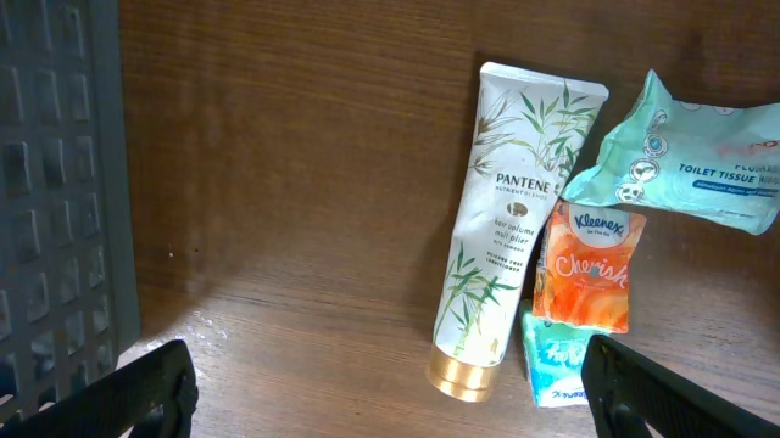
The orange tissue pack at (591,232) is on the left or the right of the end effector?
That's right.
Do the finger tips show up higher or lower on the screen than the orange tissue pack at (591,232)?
In the picture, the finger tips appear lower than the orange tissue pack at (591,232).
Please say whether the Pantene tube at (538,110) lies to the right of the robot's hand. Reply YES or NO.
YES
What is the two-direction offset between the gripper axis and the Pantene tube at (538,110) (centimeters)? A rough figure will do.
The alignment correction needed for the Pantene tube at (538,110) in the gripper's frame is 9 cm right and 3 cm up.
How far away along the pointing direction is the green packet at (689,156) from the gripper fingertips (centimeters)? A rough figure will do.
The green packet at (689,156) is 13 cm ahead.
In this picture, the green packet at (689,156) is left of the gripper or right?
right
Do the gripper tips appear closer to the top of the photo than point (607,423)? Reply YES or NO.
YES.
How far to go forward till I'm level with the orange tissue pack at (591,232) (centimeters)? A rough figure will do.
About 14 cm, forward only.
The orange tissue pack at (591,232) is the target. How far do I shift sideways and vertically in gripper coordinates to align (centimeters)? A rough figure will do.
The gripper should go 12 cm right and 4 cm down.
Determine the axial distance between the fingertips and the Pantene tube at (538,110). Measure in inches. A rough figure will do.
Around 7 in to go.
